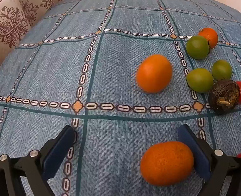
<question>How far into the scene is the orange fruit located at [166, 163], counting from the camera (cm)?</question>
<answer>I'd estimate 6.8 cm.</answer>
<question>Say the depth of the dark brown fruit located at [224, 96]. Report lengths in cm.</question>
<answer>9.3 cm or so.</answer>
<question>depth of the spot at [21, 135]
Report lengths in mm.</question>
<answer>I'd estimate 111 mm.</answer>
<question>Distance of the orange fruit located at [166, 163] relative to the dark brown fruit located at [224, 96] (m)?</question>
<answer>approx 0.087 m</answer>
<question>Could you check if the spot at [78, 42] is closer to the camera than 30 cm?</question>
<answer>yes</answer>
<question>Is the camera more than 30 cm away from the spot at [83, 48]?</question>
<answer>no</answer>
